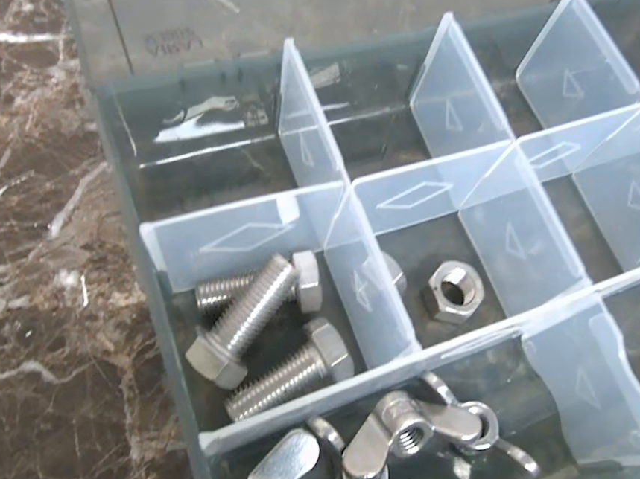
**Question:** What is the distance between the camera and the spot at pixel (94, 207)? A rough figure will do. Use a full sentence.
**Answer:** From the look of it, the spot at pixel (94, 207) is 227 mm from the camera.

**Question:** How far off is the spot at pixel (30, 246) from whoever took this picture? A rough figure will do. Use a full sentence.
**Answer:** The distance from the camera to the spot at pixel (30, 246) is 216 mm.

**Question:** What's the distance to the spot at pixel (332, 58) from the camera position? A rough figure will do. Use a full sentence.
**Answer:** The photo places the spot at pixel (332, 58) at a depth of 225 mm.

